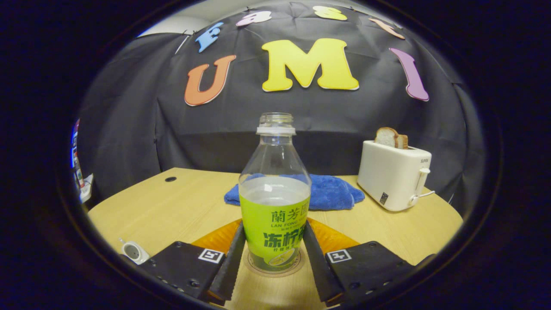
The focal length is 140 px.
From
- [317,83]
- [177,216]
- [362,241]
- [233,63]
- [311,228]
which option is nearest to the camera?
[311,228]

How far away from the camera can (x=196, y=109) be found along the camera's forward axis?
59.1 cm

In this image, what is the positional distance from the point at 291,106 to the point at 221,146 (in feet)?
1.17

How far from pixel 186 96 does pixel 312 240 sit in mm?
919

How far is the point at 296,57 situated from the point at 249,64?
8.53 inches

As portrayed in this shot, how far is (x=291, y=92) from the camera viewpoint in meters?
0.45

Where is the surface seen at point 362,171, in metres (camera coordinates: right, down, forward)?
(0.274, 0.048, 0.383)

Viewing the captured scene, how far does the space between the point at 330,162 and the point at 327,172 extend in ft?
0.14

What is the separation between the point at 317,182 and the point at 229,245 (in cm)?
35.6

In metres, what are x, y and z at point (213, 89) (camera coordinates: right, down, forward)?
(-0.317, -0.389, 0.548)

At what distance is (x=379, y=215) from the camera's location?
23.0cm

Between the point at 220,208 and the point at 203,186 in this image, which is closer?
the point at 220,208

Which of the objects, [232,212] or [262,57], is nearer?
[232,212]

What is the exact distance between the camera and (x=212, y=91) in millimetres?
552

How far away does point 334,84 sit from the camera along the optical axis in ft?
1.29

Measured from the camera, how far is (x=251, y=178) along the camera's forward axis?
0.10m

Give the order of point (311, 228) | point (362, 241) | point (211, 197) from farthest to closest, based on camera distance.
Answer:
point (211, 197)
point (362, 241)
point (311, 228)

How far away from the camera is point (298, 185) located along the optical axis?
0.325ft

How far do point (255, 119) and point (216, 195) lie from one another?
34.0cm

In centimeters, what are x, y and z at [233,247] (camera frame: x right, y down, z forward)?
(-3.2, 7.5, 7.8)

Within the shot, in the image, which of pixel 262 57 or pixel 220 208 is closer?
pixel 220 208

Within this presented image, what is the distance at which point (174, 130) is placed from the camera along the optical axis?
0.66 meters

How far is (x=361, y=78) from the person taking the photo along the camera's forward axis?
0.35m
